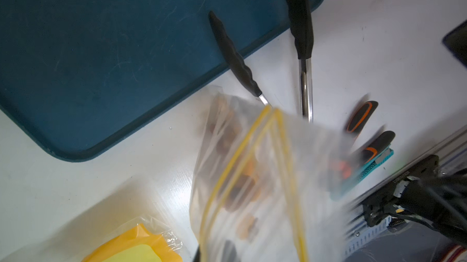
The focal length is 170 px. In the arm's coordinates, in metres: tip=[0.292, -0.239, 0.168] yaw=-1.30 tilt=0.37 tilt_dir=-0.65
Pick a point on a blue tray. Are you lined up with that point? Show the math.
Blue tray: pixel (83, 66)
Going straight down, the gripper lands at: (184, 163)
Error right in the image ≈ -0.095 m
Error up in the image ≈ 0.108 m
Image right, in the arm's axes = (cos(yaw), sin(yaw)) = (cos(-1.30), sin(-1.30)) = (0.267, -0.964)
Image up, in the arm's axes = (-sin(yaw), cos(yaw)) = (0.964, 0.267)
Move = error right * image right + error up * image up = -0.095 * (0.267, -0.964) + 0.108 * (0.964, 0.267) = (0.079, 0.120) m
New position = tip + move = (0.292, -0.239) + (0.079, 0.120) = (0.371, -0.119) m
Distance to move = sqrt(0.079^2 + 0.120^2) = 0.144 m
Lined up (within 0.02 m)? 0.144 >= 0.02, so no
